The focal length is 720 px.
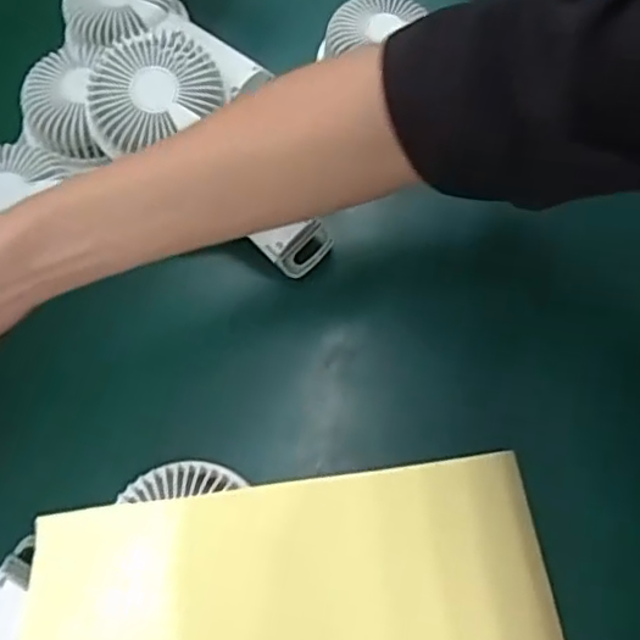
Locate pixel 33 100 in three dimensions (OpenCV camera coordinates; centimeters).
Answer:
(-18.6, -14.3, 45.4)

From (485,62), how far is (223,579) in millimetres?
234

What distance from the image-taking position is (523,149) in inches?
12.48

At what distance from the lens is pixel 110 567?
0.268 m

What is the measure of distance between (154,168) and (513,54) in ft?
0.568

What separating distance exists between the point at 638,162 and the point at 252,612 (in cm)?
23.6

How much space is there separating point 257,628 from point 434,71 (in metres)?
0.239

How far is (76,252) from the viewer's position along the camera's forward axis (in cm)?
34.4

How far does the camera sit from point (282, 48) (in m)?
0.543

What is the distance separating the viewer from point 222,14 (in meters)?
0.533

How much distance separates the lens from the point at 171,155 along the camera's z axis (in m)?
0.337

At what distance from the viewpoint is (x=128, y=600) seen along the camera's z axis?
0.879ft

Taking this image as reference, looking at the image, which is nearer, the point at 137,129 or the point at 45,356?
the point at 137,129

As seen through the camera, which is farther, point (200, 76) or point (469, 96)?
point (200, 76)

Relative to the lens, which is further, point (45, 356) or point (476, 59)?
point (45, 356)

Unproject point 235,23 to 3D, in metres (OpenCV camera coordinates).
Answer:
(-0.066, -0.232, 0.538)

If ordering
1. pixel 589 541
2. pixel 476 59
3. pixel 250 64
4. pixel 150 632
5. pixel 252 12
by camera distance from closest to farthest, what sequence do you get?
pixel 150 632 → pixel 476 59 → pixel 589 541 → pixel 250 64 → pixel 252 12

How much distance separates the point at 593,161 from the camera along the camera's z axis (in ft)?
1.018

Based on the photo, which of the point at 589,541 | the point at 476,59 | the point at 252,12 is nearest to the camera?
the point at 476,59

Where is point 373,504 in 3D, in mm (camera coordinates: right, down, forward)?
(21, 69, 296)

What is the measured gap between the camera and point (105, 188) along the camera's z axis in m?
0.335

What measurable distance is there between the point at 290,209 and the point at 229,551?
164 millimetres
